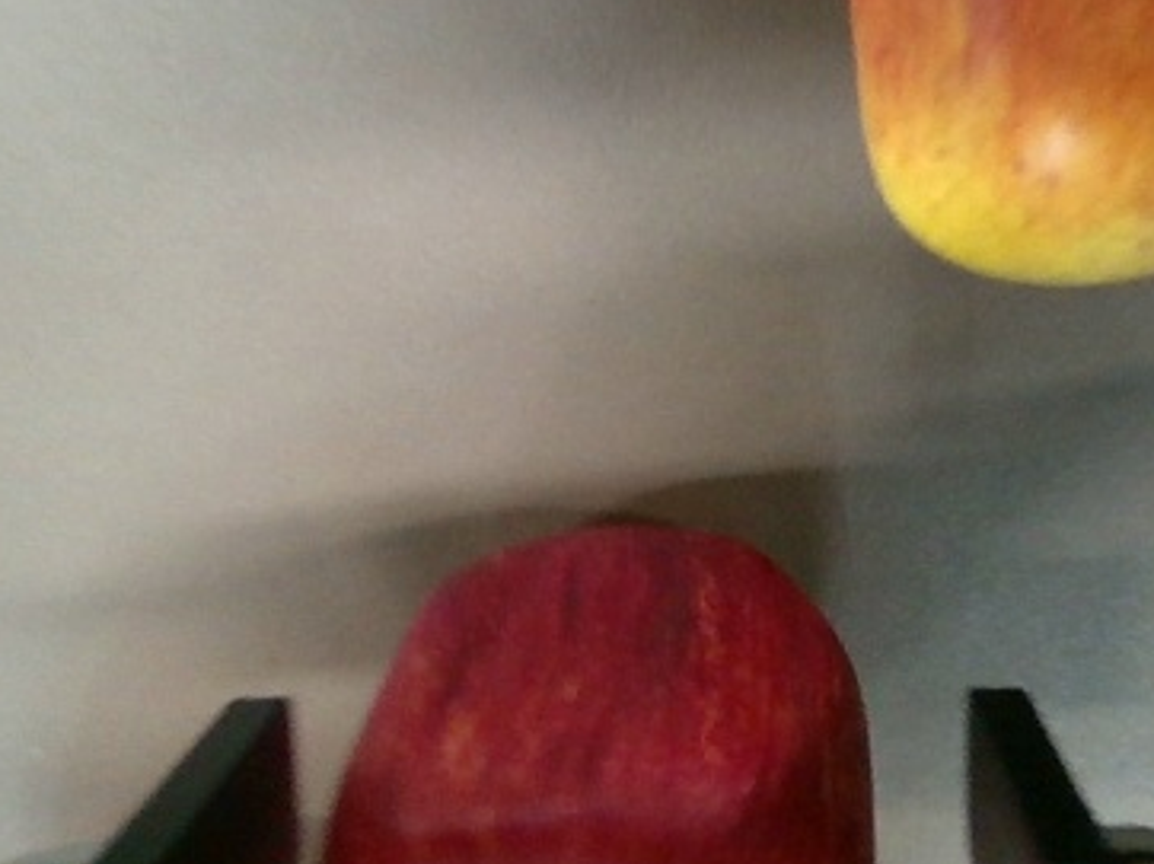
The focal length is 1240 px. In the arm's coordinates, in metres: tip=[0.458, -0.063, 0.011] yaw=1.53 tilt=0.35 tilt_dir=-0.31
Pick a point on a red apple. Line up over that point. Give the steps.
Red apple: pixel (597, 776)
Where the gripper would land: (636, 729)
Offset right in the image ≈ 0.001 m
Offset up in the image ≈ 0.025 m, ignoring height (the point only appears below the landing spot because of the viewpoint)
Image right, in the arm's axes = (cos(yaw), sin(yaw)) = (cos(1.53), sin(1.53)) = (0.041, 0.999)
Image up, in the arm's axes = (-sin(yaw), cos(yaw)) = (-0.999, 0.041)
Move = offset right · image right + offset up · image up = 0.001 · (0.041, 0.999) + 0.025 · (-0.999, 0.041) = (-0.025, 0.002) m
Goal = tip + move = (0.458, -0.063) + (-0.025, 0.002) = (0.433, -0.061) m
Distance to move = √((-0.025)² + 0.002²) = 0.025 m
Lined up before the move (within 0.02 m)? 0.025 ≥ 0.02, so no
